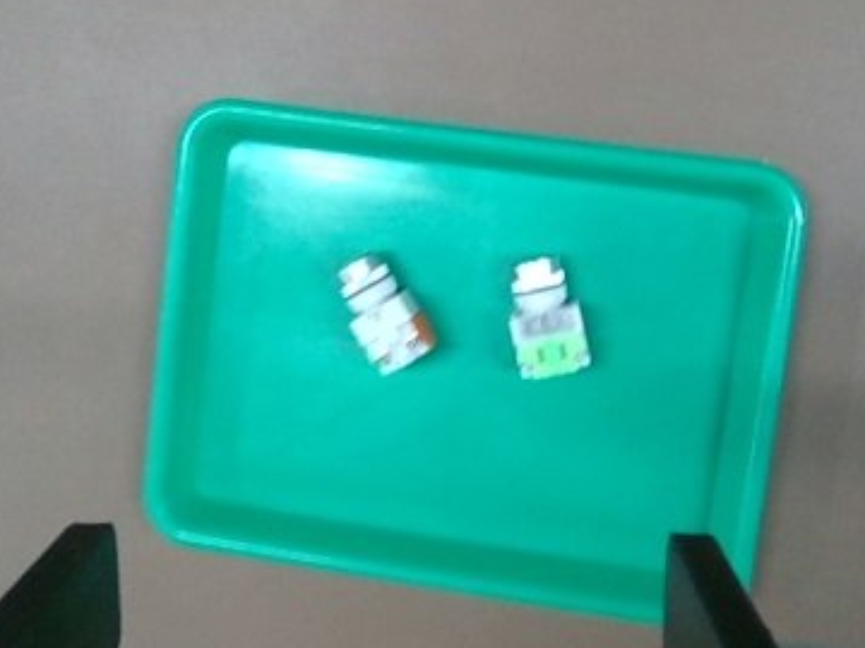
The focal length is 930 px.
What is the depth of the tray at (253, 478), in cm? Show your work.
True span ~ 34.0 cm
Opposite edges: (160, 328), (780, 402)
Span in pixels = sqrt((780 - 160)**2 + (402 - 328)**2) = 624 px
Distance = focal length * true span / span in pixels = 930 * 34.0 / 624 = 50.7 cm
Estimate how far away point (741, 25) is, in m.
0.501
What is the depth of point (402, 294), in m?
0.509
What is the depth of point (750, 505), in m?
0.497
